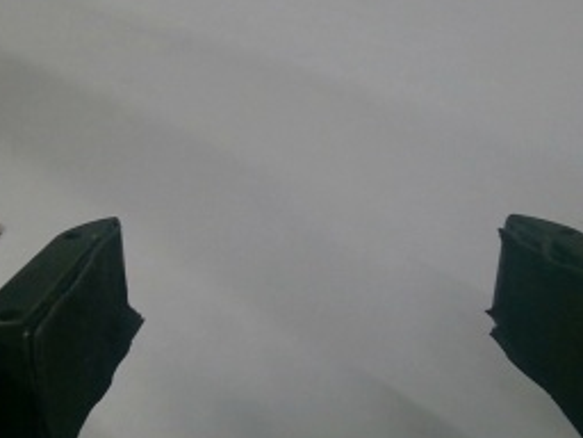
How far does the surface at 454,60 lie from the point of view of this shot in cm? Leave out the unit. 22.8
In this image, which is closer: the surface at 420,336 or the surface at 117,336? surface at 117,336
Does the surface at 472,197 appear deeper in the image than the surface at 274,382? yes
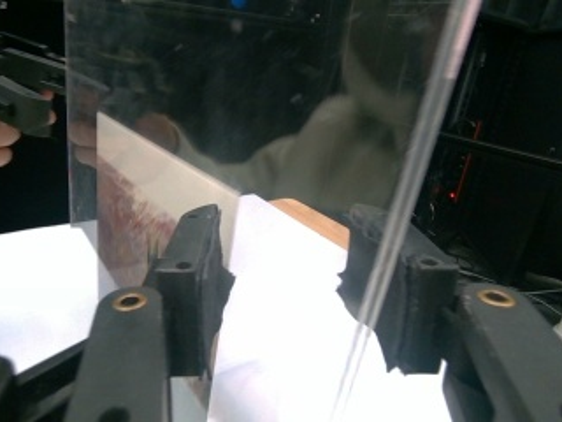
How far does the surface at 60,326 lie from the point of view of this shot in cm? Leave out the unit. 37.2
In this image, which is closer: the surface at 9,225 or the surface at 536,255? surface at 9,225
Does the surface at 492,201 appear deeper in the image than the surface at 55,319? yes
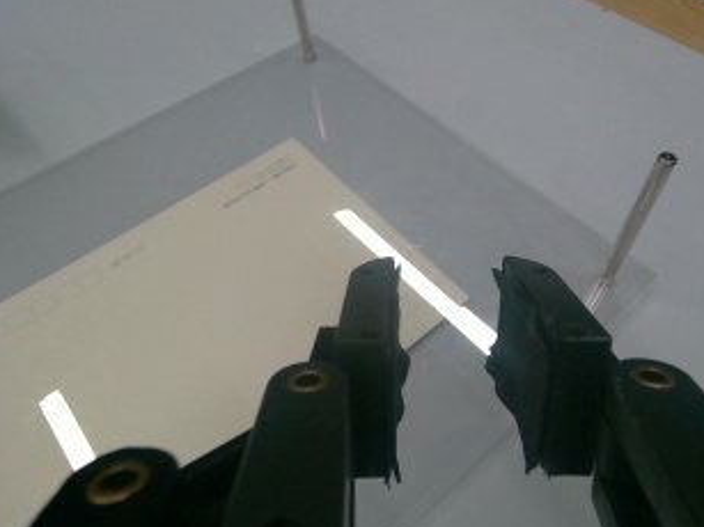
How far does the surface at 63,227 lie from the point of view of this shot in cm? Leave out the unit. 25.3
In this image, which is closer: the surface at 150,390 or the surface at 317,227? surface at 150,390
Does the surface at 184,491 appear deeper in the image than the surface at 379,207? no
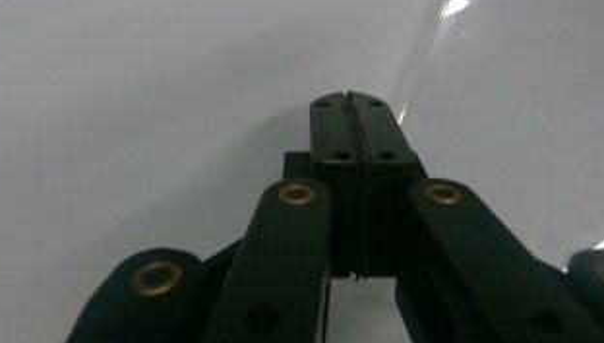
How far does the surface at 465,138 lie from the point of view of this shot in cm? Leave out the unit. 11.4
